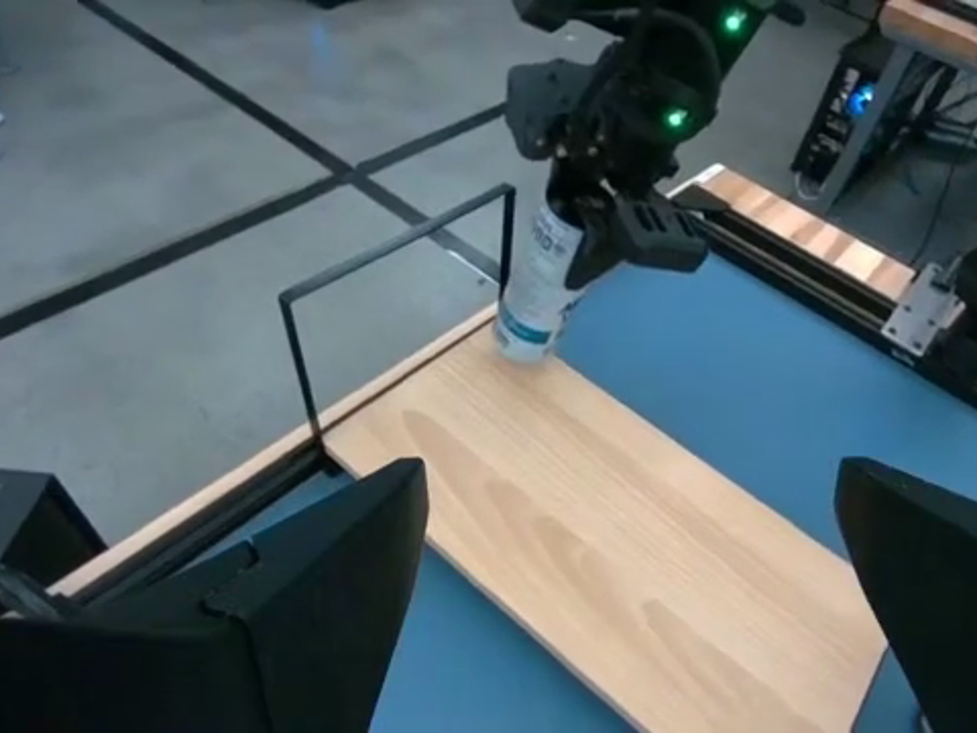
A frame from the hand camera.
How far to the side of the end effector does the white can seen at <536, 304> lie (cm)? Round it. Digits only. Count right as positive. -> -4
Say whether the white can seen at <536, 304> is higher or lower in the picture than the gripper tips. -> higher
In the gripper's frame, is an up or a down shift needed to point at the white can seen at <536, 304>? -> down
